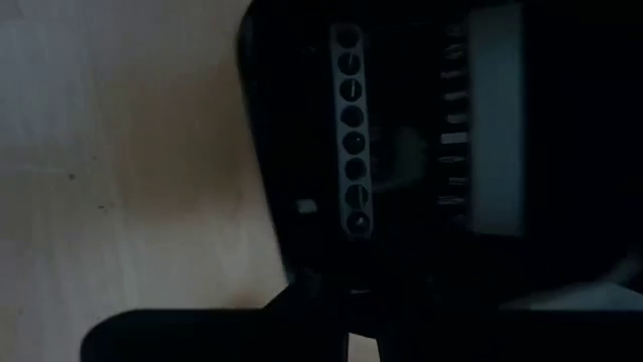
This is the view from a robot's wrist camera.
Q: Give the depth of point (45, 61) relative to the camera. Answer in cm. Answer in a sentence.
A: It's roughly 9.6 cm from the lens.
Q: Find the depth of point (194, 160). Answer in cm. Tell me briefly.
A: About 12.2 cm from the camera.
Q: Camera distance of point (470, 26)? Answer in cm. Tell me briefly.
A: About 11.4 cm.
